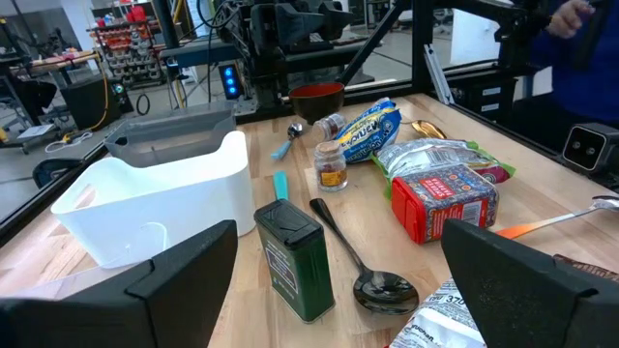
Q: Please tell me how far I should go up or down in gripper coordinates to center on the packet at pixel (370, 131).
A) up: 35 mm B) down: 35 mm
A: B
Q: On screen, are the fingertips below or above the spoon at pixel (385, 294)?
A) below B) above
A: B
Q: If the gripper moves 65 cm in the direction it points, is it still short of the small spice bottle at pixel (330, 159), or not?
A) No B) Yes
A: A
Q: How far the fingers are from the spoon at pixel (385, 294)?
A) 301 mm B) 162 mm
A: B
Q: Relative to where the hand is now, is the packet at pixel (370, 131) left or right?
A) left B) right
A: B
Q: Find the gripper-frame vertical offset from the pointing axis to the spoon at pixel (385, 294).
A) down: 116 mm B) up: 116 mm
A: A
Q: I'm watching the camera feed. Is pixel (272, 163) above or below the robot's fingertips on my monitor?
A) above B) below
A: A
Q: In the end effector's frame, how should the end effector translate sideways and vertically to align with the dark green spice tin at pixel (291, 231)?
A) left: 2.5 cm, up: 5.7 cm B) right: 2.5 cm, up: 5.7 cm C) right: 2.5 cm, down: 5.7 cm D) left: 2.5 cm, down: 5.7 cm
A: D
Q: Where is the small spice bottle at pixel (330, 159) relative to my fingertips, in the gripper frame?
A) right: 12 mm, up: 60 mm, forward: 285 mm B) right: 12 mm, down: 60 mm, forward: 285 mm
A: B
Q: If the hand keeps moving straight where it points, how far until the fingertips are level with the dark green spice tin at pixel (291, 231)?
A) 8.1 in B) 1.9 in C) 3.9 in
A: C
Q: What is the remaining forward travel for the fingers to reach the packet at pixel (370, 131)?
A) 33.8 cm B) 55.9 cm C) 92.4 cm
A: A
